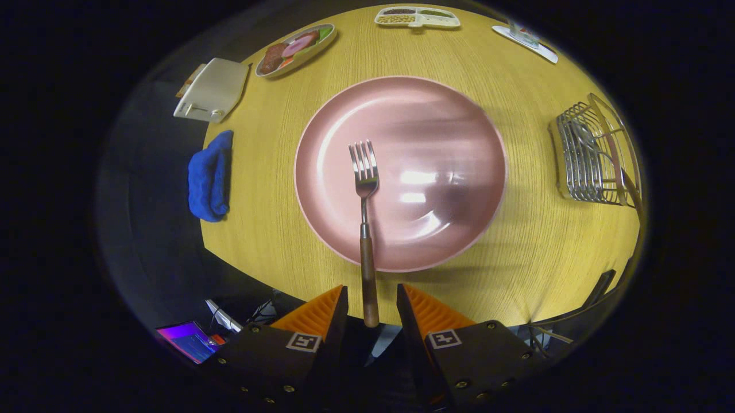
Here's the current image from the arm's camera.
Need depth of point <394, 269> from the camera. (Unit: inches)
Roughly 6.3 in
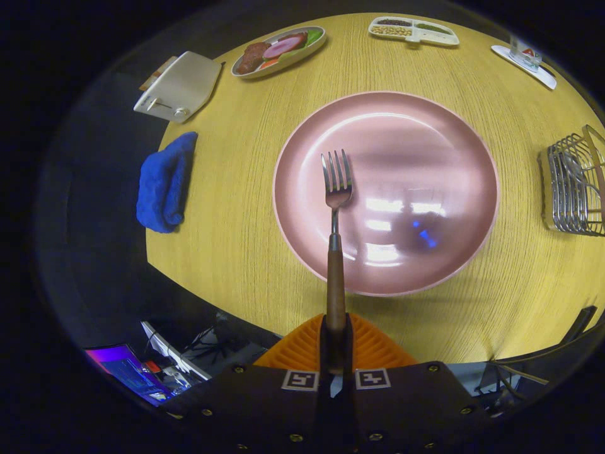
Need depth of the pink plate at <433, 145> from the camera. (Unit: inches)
Roughly 5.6 in
